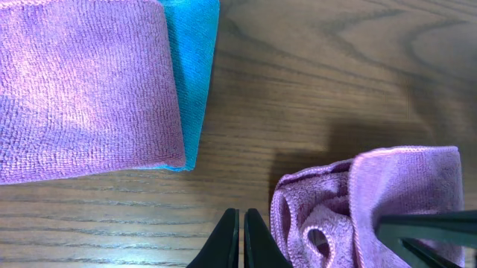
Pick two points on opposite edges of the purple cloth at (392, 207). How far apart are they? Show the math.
True size: about 15.2 cm
Opposite edges: (271, 207), (462, 207)
Apparent size = 462 - 271 = 191 px
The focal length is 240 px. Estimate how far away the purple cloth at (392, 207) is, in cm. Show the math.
Distance from the camera = focal length * true size / apparent size = 240 * 15.2 / 191 = 19.1 cm
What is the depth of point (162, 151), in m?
0.148
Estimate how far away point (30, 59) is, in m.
0.130
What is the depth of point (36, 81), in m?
0.133
